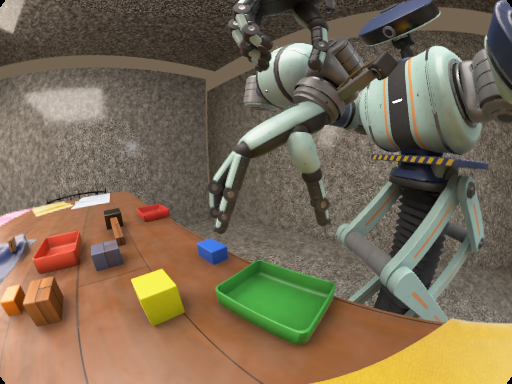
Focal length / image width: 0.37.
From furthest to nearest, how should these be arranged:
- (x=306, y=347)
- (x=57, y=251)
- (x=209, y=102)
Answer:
(x=209, y=102) → (x=57, y=251) → (x=306, y=347)

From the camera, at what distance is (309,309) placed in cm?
18.4

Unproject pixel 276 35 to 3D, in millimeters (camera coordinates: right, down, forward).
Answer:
(259, -1974, 1821)

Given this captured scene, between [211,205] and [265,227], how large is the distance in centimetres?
233.5

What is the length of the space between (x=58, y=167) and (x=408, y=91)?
2641mm

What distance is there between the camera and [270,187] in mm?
2419

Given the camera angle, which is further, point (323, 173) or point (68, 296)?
point (323, 173)

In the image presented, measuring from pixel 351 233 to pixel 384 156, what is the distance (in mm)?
209

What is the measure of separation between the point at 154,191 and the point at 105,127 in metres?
1.031

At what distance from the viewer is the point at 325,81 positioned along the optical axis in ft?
0.566

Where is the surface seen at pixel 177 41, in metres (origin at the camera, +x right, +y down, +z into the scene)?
(-0.998, -1.914, 1.739)

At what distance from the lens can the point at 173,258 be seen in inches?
12.31

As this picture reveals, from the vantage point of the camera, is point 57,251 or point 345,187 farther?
point 345,187

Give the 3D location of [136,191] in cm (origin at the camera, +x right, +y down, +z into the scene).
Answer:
(-146.5, -0.6, 201.6)

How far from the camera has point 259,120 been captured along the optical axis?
93.00 inches

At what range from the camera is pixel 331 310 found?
180 millimetres

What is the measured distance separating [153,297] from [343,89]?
0.954 ft

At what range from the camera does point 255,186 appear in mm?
2599

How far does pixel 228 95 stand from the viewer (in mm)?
2694

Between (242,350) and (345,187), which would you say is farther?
(345,187)

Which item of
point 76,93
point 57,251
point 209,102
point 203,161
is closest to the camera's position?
point 57,251

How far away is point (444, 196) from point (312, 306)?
32.4 cm

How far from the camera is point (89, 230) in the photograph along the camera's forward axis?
0.412m
